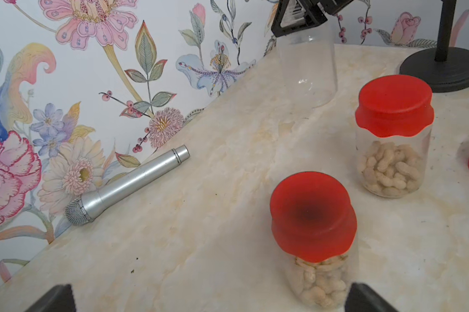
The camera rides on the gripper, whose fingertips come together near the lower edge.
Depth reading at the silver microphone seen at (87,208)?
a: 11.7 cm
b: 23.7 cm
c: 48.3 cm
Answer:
c: 48.3 cm
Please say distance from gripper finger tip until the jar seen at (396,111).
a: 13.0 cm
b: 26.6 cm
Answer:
b: 26.6 cm
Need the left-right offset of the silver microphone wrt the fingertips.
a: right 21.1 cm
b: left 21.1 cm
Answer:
b: left 21.1 cm
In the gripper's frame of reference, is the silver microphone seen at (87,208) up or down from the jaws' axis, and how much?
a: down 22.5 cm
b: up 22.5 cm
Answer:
a: down 22.5 cm
